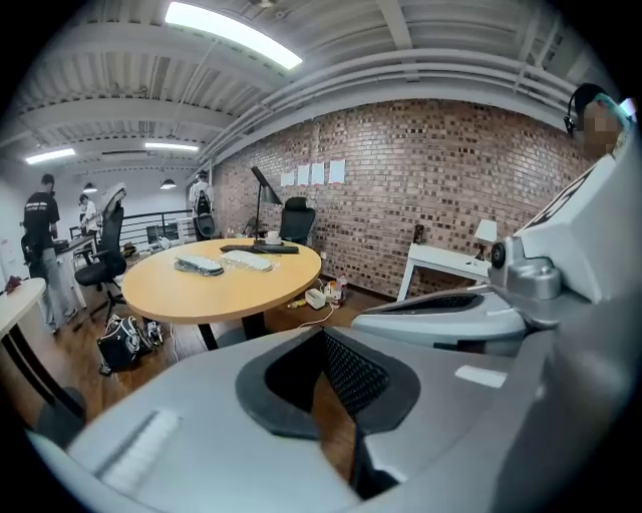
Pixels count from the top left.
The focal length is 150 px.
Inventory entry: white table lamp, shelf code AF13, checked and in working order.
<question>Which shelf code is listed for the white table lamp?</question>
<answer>The white table lamp is listed under shelf code AF13.</answer>
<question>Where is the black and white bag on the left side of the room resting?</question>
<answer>The bag is on the floor, next to the black office chair.</answer>
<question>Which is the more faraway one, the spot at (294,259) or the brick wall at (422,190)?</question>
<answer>The brick wall at (422,190), it's more distant.</answer>
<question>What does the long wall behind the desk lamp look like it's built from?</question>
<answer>Reddish-brown bricks</answer>
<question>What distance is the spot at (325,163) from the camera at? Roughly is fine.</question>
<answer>The camera is 1.9 m from the spot at (325,163).</answer>
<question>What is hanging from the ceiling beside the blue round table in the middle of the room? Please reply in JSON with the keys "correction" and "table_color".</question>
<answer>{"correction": "The round table is not blue; it has a yellowish, light wood-coloured top.", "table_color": "yellowish wood"}</answer>
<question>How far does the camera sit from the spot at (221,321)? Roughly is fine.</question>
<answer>Maybe 0.3 m.</answer>
